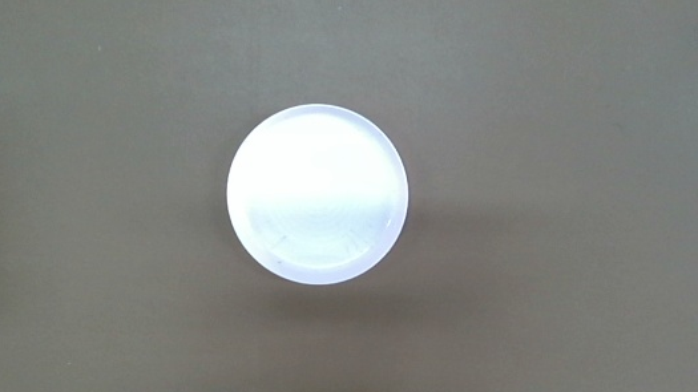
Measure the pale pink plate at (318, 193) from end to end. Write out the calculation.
True size ≈ 18.7 cm
Opposite edges: (252, 129), (381, 258)
Size in pixels = √((381 − 252)² + (258 − 129)²) = 182 px
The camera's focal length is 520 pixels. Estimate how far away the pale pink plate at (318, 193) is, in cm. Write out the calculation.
Depth = focal length × true size / size in pixels = 520 × 18.7 / 182 = 53.4 cm
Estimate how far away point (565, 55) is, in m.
0.510
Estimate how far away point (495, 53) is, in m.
0.510
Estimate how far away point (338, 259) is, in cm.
55.4
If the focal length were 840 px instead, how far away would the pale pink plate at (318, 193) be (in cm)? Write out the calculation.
Depth = focal length × true size / size in pixels = 840 × 18.7 / 182 = 86.3 cm
